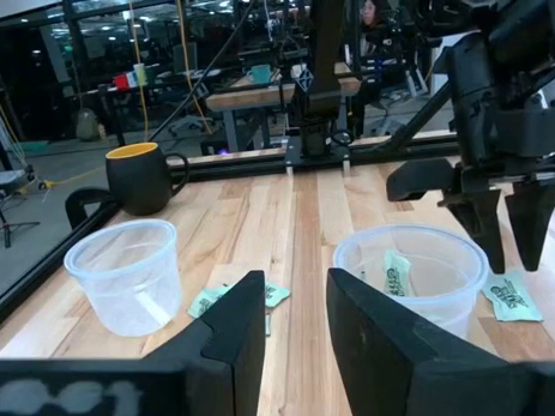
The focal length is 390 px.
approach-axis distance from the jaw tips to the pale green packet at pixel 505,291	22 cm
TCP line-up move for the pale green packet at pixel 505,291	right by 21 cm, then down by 13 cm
